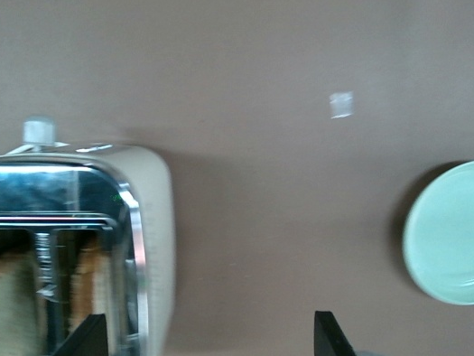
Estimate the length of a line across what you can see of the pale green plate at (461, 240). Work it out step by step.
Actual span ≈ 19.3 cm
Opposite edges: (461, 164), (461, 304)
Span in pixels = 304 - 164 = 140 px
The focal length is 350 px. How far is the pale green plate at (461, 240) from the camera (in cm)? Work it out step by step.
Depth = focal length · actual span / span in pixels = 350 · 19.3 / 140 = 48.2 cm
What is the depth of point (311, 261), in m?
0.474
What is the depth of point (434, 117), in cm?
44.7
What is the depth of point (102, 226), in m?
0.266
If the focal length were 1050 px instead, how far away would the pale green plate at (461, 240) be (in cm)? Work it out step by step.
Depth = focal length · actual span / span in pixels = 1050 · 19.3 / 140 = 144.8 cm
